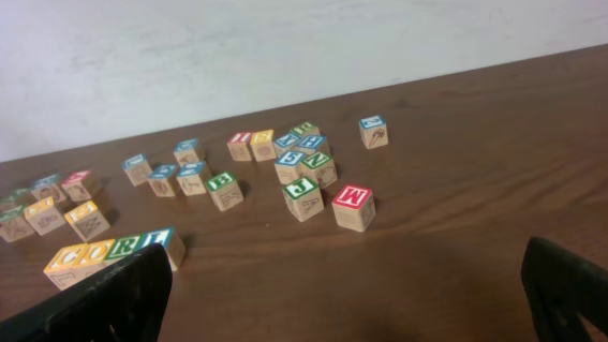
The blue-edged cube at (163, 181) — how wide is it in reality?
A) 11.3 cm B) 1.9 cm C) 6.2 cm D) 3.4 cm
D) 3.4 cm
Estimate how far from the lens the blue-edged cube at (163, 181) is.
A) 43.0 cm B) 91.3 cm
A) 43.0 cm
